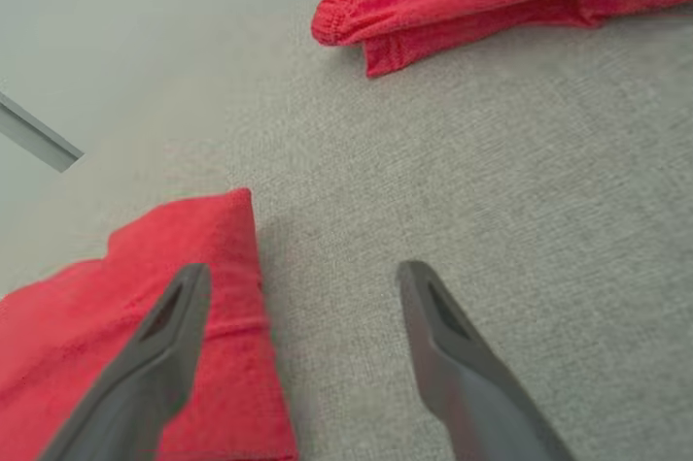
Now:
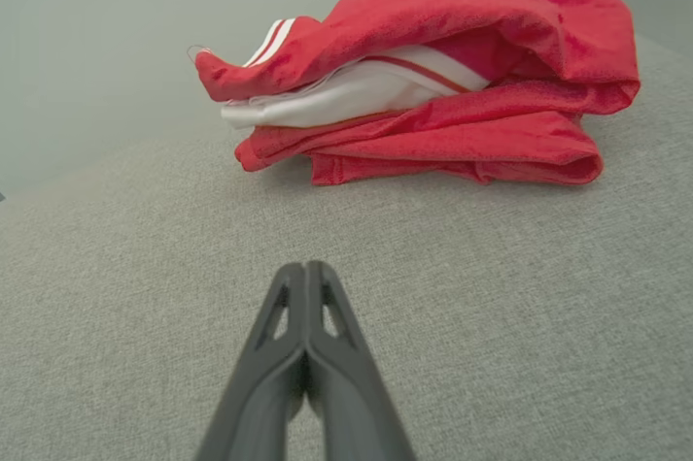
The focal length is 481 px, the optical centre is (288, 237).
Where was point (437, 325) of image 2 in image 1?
[545, 229]
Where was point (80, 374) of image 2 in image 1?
hidden
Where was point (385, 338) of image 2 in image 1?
[476, 253]
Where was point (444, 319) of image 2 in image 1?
[554, 220]
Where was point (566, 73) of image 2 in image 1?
out of view
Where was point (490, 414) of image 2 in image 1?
[628, 339]
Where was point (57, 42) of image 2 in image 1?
out of view
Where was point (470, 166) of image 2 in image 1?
[572, 7]
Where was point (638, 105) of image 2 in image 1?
out of view
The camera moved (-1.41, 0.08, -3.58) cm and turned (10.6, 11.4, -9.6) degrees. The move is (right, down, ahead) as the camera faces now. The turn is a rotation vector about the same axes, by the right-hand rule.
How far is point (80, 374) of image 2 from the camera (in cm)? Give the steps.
In image 1: hidden, so can't triangulate
Estimated depth ≈ 24.0 cm
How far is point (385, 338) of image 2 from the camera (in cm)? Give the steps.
In image 1: (476, 253)
Lens distortion: small
With the camera's turn undone = (476, 253) rotated by (-10.6, -11.4, 9.6) degrees = (364, 363)
Shift in y = 363 − 338 = 25 px
Pixels from centre = 363 − 237 = 126 px
Depth = (focal length × move down − pixels from centre × move ahead) / shift = (481 × 0.08 − 126 × (-3.58)) / 25 = (38.48 − (-451.08)) / 25 = 489.56 / 25 = 19.6 cm
